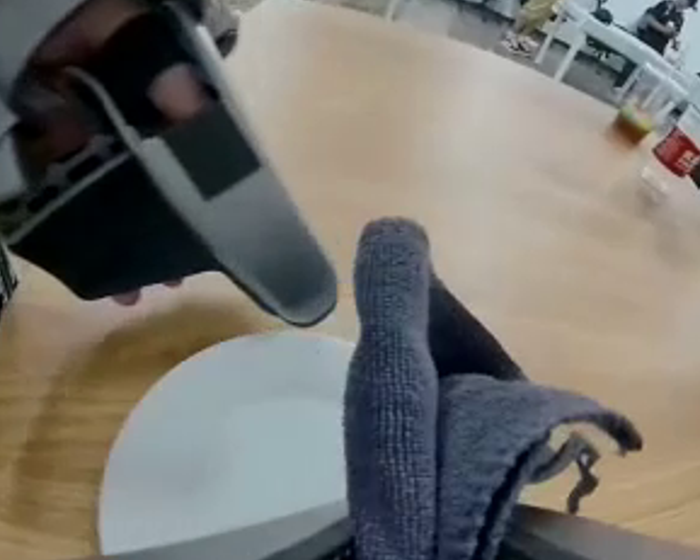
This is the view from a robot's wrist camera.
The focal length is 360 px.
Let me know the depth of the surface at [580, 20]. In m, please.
2.549 metres
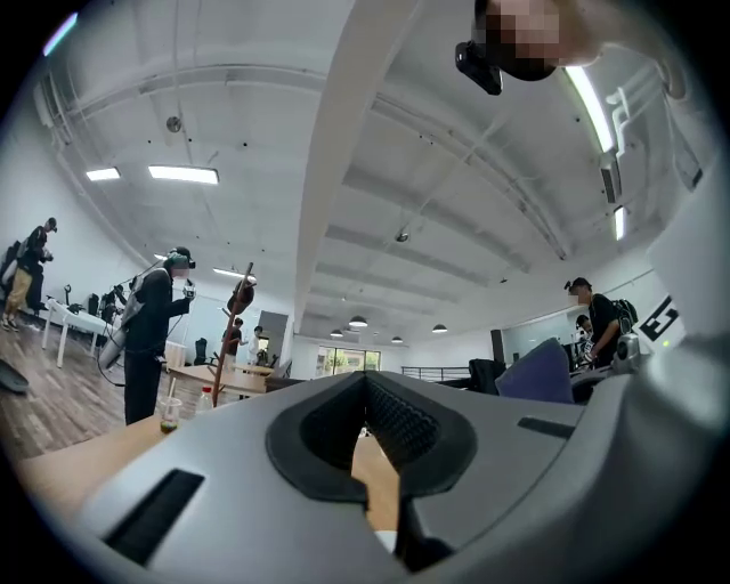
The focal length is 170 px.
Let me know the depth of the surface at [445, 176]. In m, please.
2.128 metres
